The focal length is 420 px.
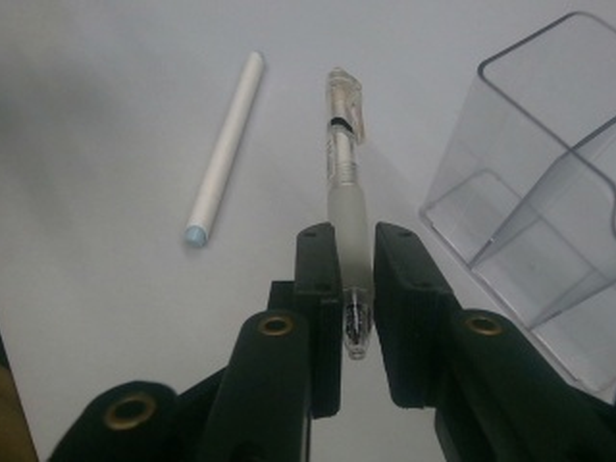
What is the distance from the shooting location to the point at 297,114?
0.902ft

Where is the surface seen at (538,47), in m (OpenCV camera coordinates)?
(0.090, -0.072, 0.162)

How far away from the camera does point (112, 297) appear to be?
0.712 ft

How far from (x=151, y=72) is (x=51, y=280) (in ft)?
0.52

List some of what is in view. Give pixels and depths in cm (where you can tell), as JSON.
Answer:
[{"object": "clear organizer", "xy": [593, 191]}, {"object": "clear pen", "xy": [343, 145]}, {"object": "white marker", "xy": [226, 149], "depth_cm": 25.1}]

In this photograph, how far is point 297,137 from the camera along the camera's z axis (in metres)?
0.27

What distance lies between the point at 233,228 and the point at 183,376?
0.268ft

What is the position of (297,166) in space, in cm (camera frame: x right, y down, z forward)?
(-0.6, -3.9, 25.5)

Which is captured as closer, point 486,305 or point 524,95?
point 524,95

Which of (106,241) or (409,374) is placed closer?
(409,374)

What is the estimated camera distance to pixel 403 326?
0.241 ft

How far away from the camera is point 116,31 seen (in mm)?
312

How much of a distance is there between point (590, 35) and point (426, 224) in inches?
4.44

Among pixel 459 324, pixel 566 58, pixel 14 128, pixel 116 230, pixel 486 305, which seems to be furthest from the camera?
pixel 14 128

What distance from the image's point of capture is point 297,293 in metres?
0.08

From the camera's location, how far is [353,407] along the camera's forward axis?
192 millimetres

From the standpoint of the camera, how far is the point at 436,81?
289 millimetres

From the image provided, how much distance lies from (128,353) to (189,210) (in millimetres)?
83
